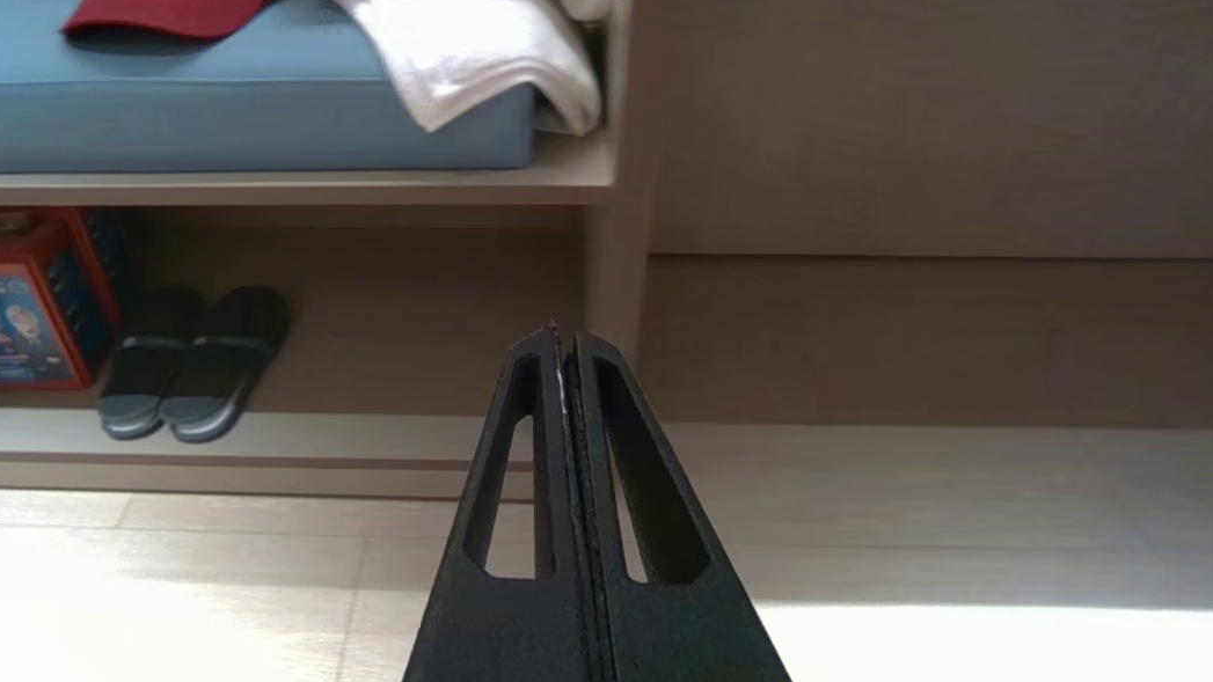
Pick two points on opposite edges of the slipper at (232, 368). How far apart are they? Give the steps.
Real span ≈ 10.1 cm
Edge pixels: (192, 345), (257, 382)
Apparent span = √((257 − 192)² + (382 − 345)²) = 75 px
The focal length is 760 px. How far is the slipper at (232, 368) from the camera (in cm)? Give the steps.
Distance from the camera = focal length × real span ÷ apparent span = 760 × 10.1 ÷ 75 = 102.3 cm
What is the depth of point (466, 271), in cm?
114.0
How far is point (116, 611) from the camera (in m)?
0.831
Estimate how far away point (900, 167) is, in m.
1.159
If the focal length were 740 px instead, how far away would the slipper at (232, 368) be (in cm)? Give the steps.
Distance from the camera = focal length × real span ÷ apparent span = 740 × 10.1 ÷ 75 = 99.7 cm
